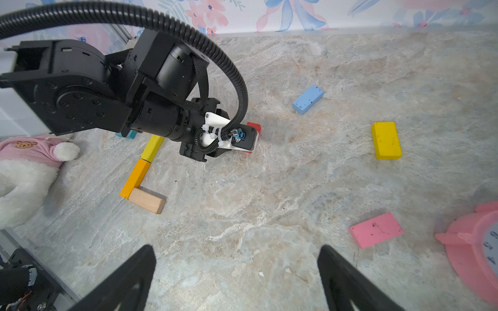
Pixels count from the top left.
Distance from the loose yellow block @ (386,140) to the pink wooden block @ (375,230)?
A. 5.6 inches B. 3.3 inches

A.

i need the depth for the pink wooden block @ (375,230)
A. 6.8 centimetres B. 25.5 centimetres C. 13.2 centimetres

B.

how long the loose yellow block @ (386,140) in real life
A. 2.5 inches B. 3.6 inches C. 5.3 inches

A.

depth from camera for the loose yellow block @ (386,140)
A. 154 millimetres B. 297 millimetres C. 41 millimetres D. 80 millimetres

B.

